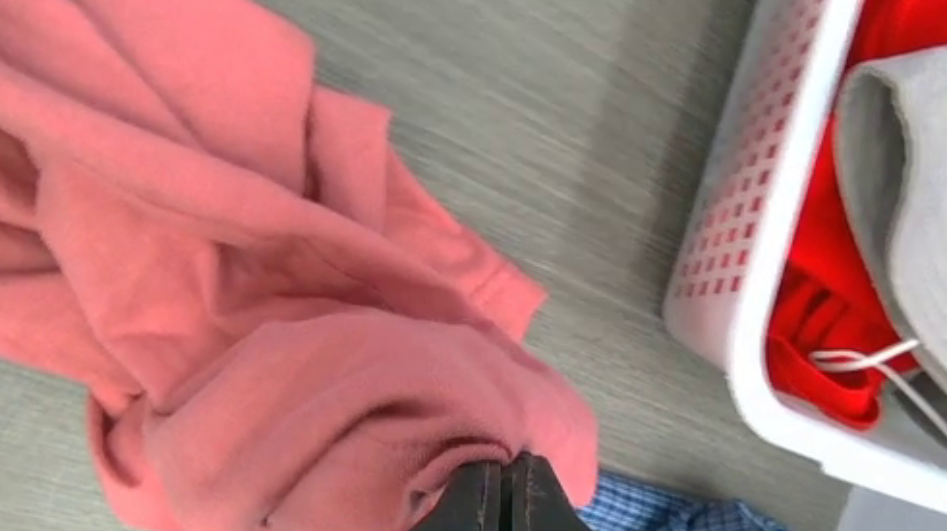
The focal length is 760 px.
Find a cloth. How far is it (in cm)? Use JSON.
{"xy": [180, 228], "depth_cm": 22.3}
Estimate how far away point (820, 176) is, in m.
0.288
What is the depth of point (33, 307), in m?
0.235
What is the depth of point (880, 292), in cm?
29.9
